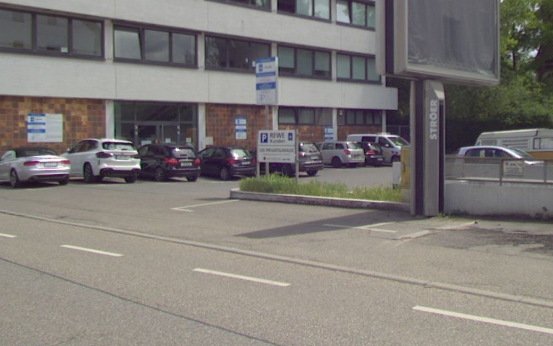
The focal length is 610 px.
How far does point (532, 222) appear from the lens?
1000cm

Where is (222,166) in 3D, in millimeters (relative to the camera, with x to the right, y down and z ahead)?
(-2407, -301, 27488)

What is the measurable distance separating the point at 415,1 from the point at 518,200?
12.7 feet

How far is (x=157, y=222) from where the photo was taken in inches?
457

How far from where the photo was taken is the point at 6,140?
25.6m

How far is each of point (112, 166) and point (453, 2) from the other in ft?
48.0

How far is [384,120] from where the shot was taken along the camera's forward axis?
1686 inches

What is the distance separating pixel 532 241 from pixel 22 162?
17.0m

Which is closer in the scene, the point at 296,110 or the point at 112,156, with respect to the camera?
the point at 112,156

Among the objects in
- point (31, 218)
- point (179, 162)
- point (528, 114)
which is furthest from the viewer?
point (528, 114)

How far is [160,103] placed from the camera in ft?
100

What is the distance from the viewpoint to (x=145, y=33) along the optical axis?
3106 cm

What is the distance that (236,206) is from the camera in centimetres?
1383

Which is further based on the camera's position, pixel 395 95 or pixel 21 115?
pixel 395 95

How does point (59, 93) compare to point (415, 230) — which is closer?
point (415, 230)

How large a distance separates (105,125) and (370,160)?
1448 centimetres

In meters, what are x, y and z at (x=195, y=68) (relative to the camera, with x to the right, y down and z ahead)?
(-4.25, -5.37, 31.80)

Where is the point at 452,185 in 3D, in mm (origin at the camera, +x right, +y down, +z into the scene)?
(3356, 220, 11445)

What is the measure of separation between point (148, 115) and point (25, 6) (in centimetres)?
1165

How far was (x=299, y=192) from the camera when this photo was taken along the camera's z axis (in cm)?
1450

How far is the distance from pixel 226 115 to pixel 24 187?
13.7 meters

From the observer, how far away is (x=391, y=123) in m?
47.1

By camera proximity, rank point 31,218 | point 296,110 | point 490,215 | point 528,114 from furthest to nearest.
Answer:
point 528,114 > point 296,110 > point 31,218 > point 490,215
